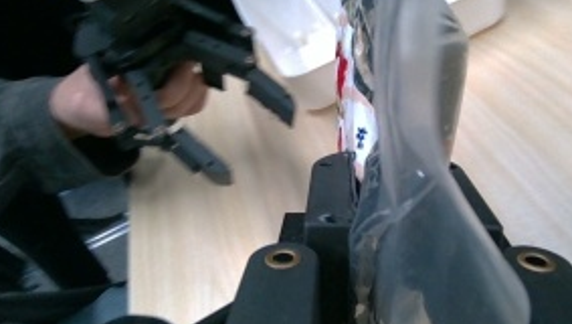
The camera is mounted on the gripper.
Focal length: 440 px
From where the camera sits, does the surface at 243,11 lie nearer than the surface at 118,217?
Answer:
yes
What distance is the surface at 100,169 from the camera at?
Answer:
approximately 42.7 cm
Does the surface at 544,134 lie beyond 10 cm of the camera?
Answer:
yes
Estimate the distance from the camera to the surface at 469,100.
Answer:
approximately 33.8 cm
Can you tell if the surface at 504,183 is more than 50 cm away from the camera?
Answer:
no
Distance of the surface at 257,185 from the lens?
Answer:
approximately 38.1 cm
